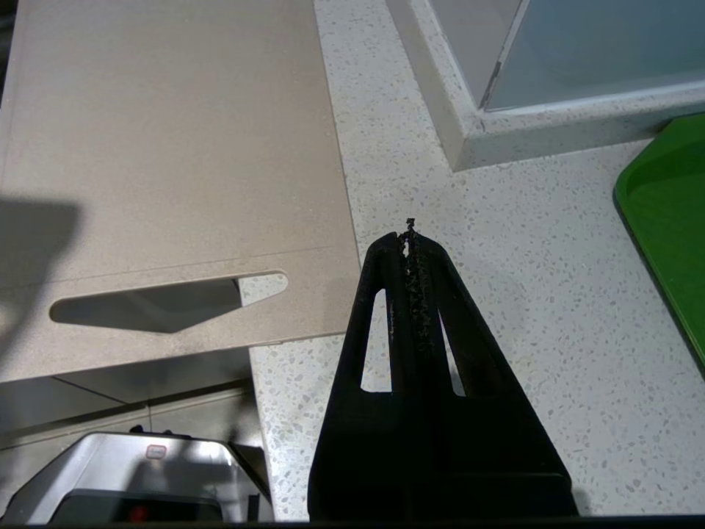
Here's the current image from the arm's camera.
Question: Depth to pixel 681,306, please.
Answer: roughly 0.297 m

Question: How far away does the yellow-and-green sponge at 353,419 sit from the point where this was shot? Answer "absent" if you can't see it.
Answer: absent

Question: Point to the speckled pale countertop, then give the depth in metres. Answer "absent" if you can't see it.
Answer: 550,309, 0.301 m

